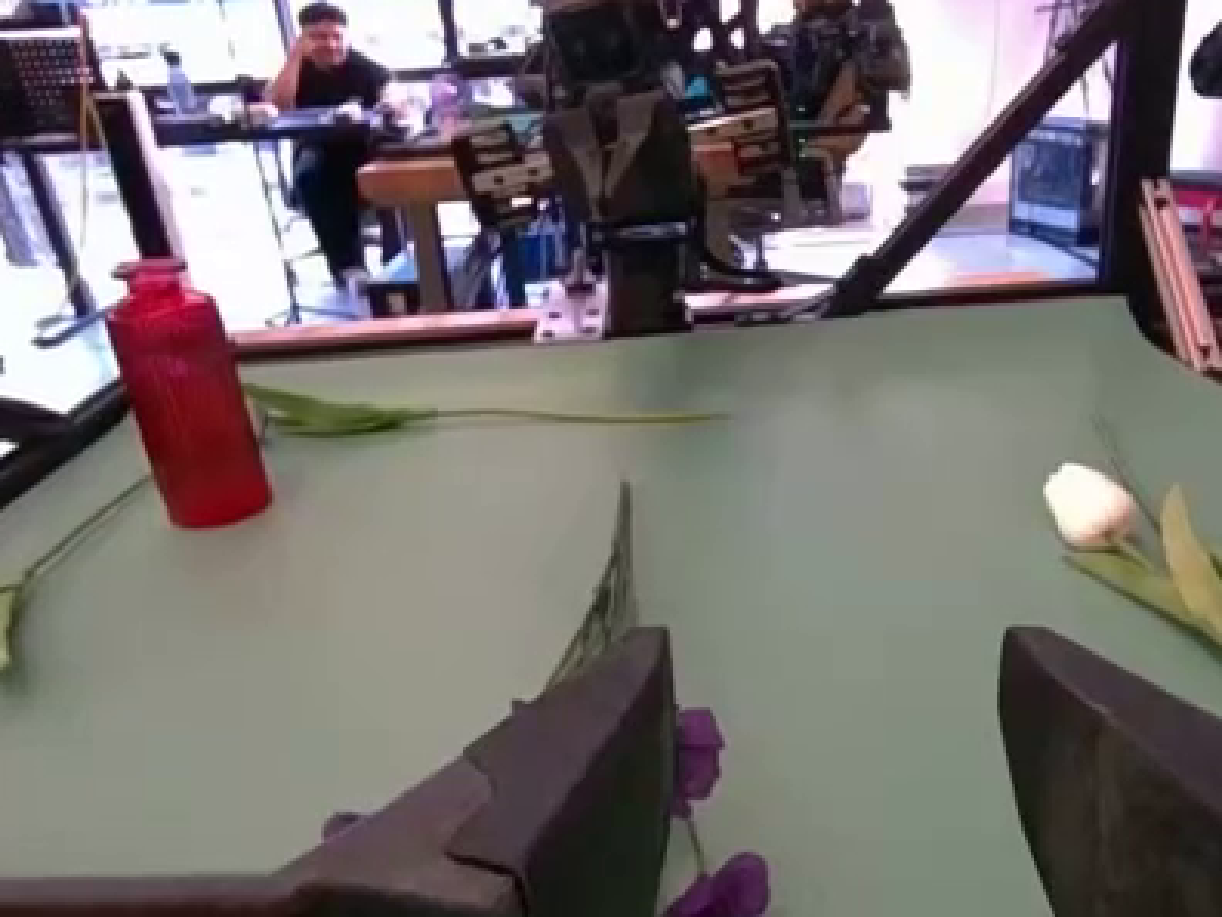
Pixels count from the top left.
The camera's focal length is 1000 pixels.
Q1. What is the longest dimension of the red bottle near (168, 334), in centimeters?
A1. 13.6 centimeters

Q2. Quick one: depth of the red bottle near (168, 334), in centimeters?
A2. 47.9 centimeters

